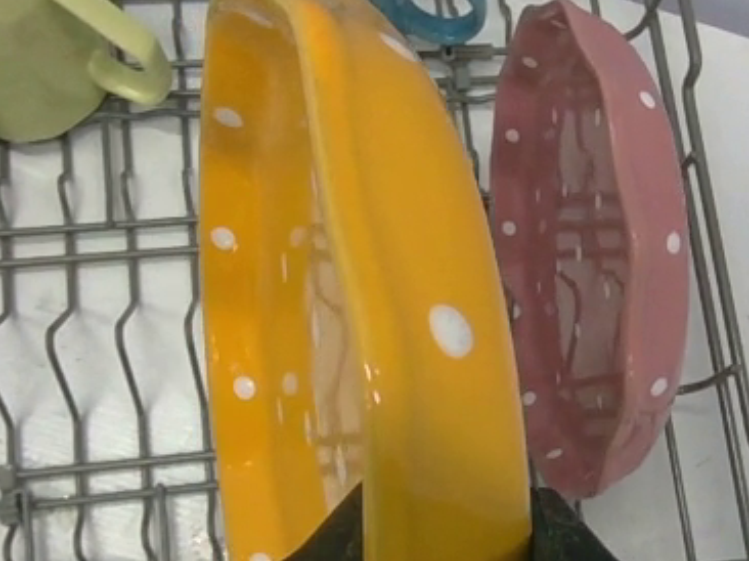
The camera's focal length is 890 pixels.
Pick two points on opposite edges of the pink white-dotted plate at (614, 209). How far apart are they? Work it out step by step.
True size ≈ 16.9 cm
Edges: (558, 0), (625, 474)
Apparent size = sqrt((625 - 558)^2 + (474 - 0)^2) = 479 px
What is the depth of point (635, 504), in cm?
44.7
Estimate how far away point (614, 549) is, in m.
0.441
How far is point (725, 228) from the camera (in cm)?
48.4
